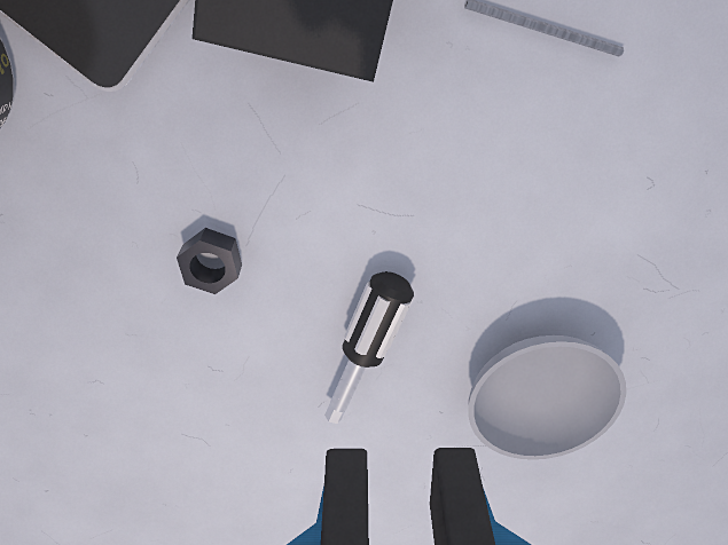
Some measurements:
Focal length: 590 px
**Question:** Let me check the distance from pixel (616,252) to the nut located at (203,273). Measure in meters. Roughly is fine.
**Answer:** 0.20 m

**Question:** Can you tell if the screwdriver located at (370,333) is more than 0.19 m away from the camera?
**Answer:** yep

**Question:** Work out how far the bowl located at (546,397) is from the camera's viewpoint. Measure in meters. Roughly is fine.
**Answer:** 0.34 m

**Question:** Pick the nearer of pixel (327,136) and pixel (305,21).
**Answer:** pixel (305,21)

**Question:** Estimate the distance between the camera and the nut located at (203,273). Measure in meters. Roughly is fine.
**Answer:** 0.29 m

**Question:** Does the camera see pixel (554,47) from a shorter distance than pixel (616,252)?
**Answer:** yep

**Question:** In this picture, how far from the camera is pixel (725,395)? Measure in meters. Roughly is fine.
**Answer:** 0.35 m

**Question:** Along the viewing direction, how far away is pixel (232,404)? Measure in meters. Roughly is fine.
**Answer:** 0.34 m

